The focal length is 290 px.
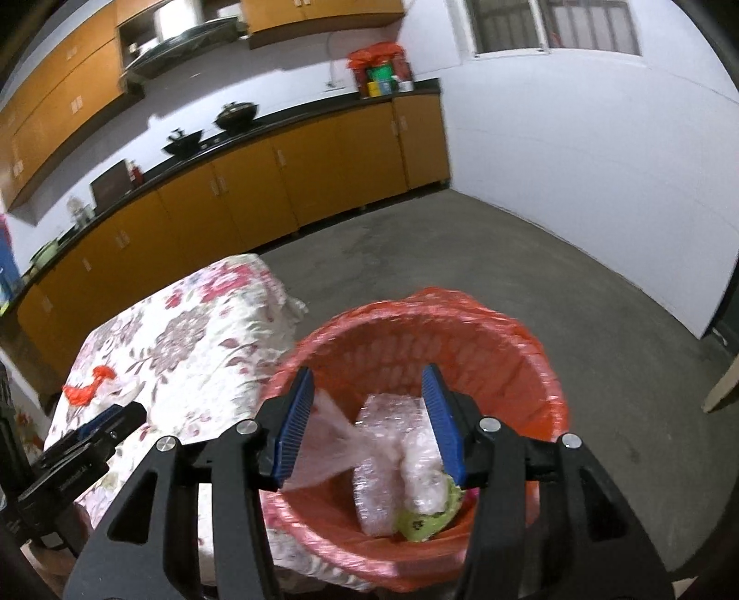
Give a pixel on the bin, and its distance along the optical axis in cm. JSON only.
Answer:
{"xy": [416, 309], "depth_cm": 32.3}

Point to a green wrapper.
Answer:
[425, 522]

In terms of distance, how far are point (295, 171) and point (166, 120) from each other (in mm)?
1218

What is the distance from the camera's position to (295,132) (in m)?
1.42

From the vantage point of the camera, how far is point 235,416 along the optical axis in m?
0.25

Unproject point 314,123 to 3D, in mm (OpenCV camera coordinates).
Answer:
(-321, -1045, 1430)

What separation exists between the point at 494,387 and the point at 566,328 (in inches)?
29.92

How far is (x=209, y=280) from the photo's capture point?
50.0 centimetres

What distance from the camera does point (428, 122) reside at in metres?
1.64

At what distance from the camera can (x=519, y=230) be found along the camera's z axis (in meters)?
1.37

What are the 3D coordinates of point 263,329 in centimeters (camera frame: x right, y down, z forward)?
(-15.6, 4.4, 39.7)

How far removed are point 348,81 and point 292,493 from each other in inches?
96.52

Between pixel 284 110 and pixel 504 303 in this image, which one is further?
pixel 284 110

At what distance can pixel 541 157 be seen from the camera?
1.11m

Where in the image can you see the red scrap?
(88, 388)

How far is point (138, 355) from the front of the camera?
1.208 ft

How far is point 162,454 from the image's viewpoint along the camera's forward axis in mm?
54

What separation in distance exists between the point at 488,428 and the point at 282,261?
167.3 centimetres

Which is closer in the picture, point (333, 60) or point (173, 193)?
point (173, 193)
